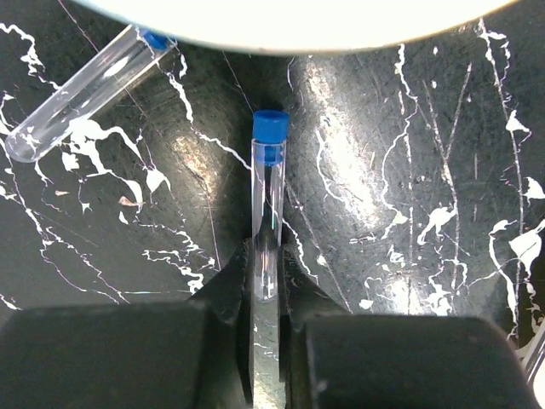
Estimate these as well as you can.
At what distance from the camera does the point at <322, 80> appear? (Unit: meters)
0.12 meters
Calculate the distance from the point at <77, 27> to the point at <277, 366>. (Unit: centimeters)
18 centimeters
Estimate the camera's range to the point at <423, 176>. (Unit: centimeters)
14 centimeters
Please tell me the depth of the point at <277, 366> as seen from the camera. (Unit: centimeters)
19 centimeters
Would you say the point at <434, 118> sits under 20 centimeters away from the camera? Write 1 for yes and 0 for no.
1
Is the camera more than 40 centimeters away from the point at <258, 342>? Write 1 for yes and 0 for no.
0
